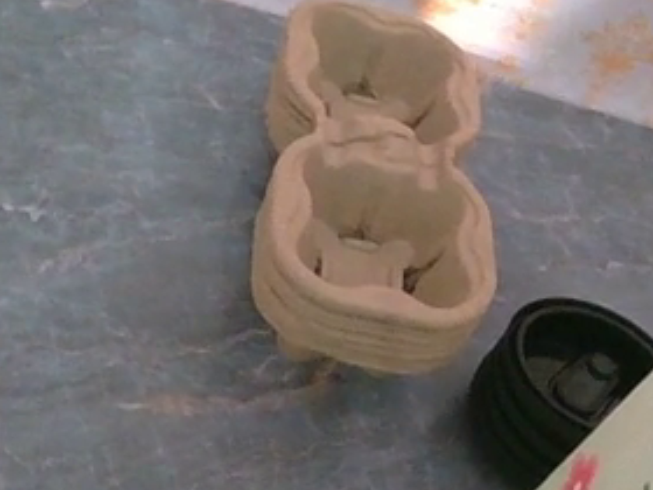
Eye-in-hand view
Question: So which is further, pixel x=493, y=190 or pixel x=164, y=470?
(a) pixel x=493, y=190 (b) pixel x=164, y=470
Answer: a

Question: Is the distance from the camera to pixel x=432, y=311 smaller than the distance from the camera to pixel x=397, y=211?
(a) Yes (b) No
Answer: a

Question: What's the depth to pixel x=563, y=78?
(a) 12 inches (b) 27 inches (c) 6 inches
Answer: b

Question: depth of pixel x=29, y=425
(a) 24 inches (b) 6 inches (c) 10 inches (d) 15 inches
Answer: d

